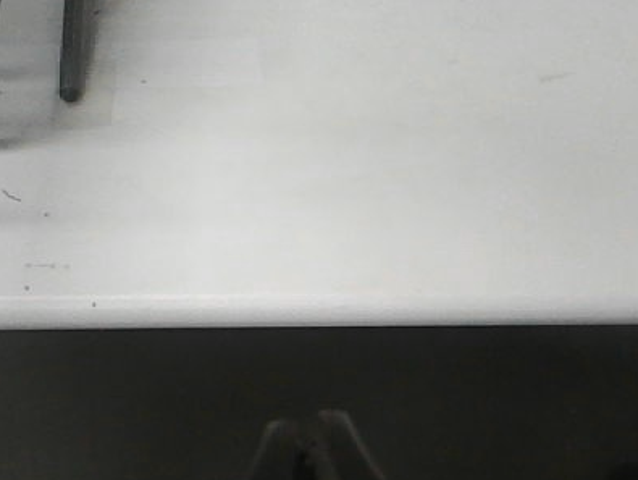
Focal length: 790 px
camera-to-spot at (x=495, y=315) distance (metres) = 0.361
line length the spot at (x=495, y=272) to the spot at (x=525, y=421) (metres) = 0.786
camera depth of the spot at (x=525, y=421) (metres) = 1.088
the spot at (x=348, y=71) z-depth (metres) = 0.412
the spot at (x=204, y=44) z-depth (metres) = 0.419
